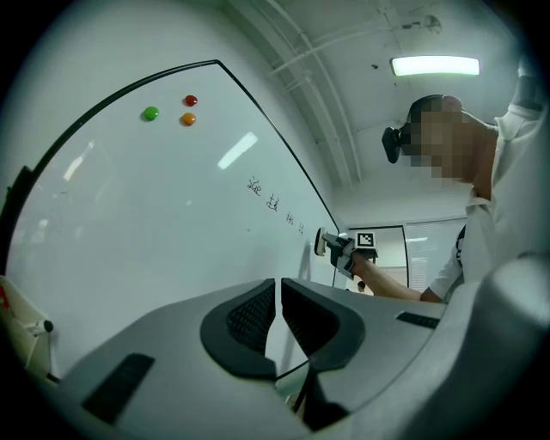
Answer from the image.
(1) Looking at this photo, what's the depth of the surface at <296, 120>?
A: 2.77 metres B: 1.51 metres
Solution: B
(2) What is the distance between the camera and the surface at <365, 181>?
A: 1.04 metres B: 2.28 metres
Solution: B
(3) Distance between the surface at <378, 187> and the surface at <386, 286> please
A: 2.53 metres B: 5.04 metres
Solution: A
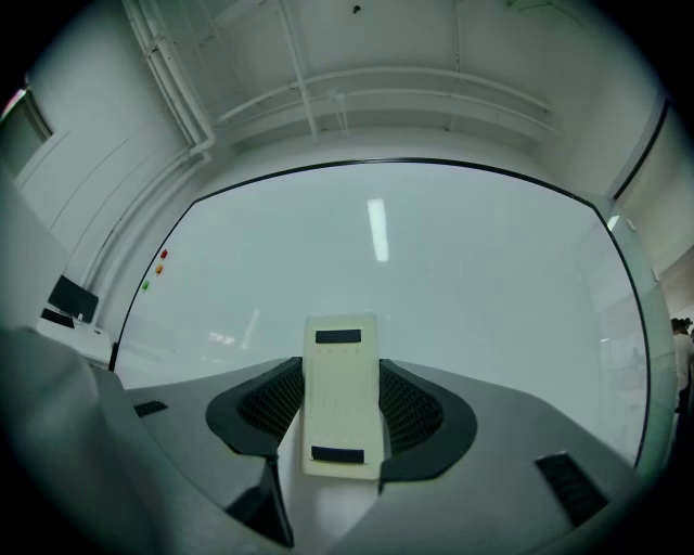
(4) Looking at this photo, what's the depth of the surface at <452, 280>?
A: 0.24 metres B: 0.14 metres
Solution: B
(5) What is the distance between the camera and the surface at <231, 365>?
A: 0.07 metres B: 0.14 metres C: 0.03 metres
Solution: B
(6) Distance between the surface at <255, 154> and the surface at <280, 335> please
A: 1.54 metres B: 1.03 metres C: 2.31 metres
Solution: C
